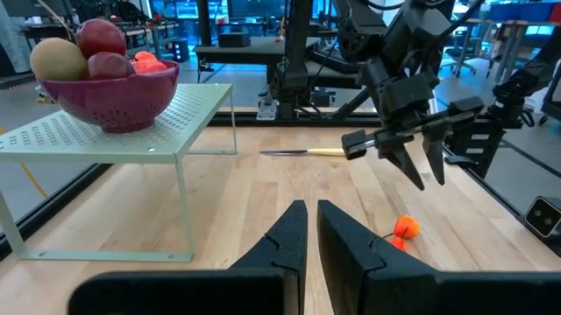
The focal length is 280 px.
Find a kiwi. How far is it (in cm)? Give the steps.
Position in the image: (57, 60)
Edges: (58, 38), (58, 80)
Span in pixels = 80 − 38 = 42 px
True span ≈ 4.5 cm
Distance from the camera = focal length × true span ÷ span in pixels = 280 × 4.5 ÷ 42 = 30.0 cm
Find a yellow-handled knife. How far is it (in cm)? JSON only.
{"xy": [331, 152], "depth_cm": 62.2}
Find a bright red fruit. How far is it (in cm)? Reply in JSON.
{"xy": [100, 38], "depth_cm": 30.3}
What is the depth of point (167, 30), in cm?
464.0
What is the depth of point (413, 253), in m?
0.370
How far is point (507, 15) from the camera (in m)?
3.631
